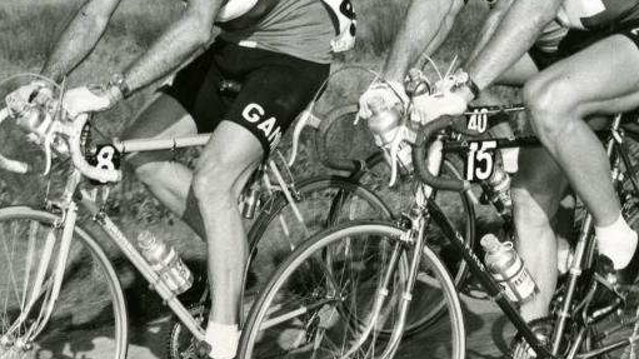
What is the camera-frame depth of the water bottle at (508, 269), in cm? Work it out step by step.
Edges: (486, 233), (526, 302)
Real span across the view ≈ 29.2 cm
Apparent span = √((526 - 486)² + (302 - 233)²) = 80 px
Focal length ≈ 1200 px
Depth = focal length · real span / apparent span = 1200 · 29.2 / 80 = 438.0 cm
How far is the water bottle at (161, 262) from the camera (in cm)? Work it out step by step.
Edges: (142, 230), (187, 290)
Real span across the view ≈ 29.1 cm
Apparent span = √((187 - 142)² + (290 - 230)²) = 75 px
Depth = focal length · real span / apparent span = 1200 · 29.1 / 75 = 465.6 cm
